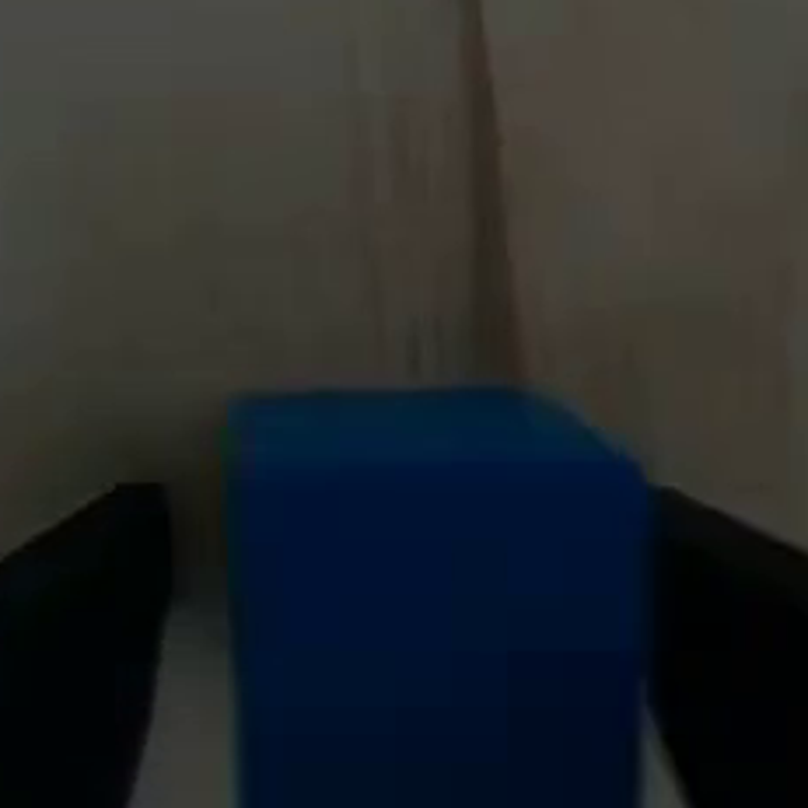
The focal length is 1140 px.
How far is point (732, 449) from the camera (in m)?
0.108
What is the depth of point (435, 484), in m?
0.080
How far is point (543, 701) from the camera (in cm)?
8.0
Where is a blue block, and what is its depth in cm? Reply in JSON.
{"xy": [435, 505], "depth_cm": 8.0}
